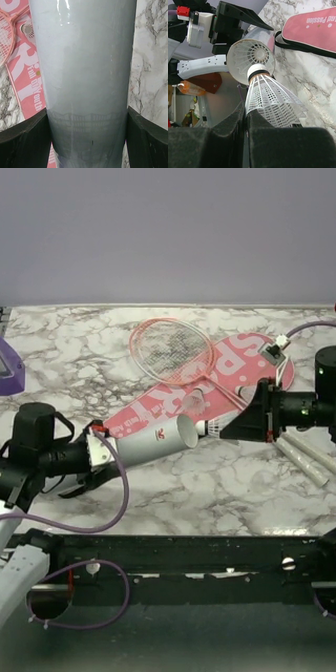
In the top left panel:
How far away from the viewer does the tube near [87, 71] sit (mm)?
About 85 millimetres.
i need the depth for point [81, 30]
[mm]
About 78 millimetres.
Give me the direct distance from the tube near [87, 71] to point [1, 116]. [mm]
About 394 millimetres.
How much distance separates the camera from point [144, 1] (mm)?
About 358 millimetres.
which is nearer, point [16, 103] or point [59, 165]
Point [59, 165].
